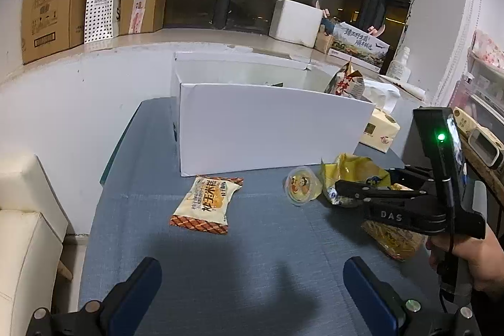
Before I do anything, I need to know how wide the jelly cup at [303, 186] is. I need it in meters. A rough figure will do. around 0.04 m
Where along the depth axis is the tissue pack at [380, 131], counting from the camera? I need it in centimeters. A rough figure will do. around 40 cm
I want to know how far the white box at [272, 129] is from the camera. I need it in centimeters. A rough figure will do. around 26 cm
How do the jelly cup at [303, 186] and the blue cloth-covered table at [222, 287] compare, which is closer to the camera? the blue cloth-covered table
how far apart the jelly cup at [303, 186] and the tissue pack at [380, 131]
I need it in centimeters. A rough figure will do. around 29 cm
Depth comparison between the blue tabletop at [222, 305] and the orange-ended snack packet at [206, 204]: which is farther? the orange-ended snack packet
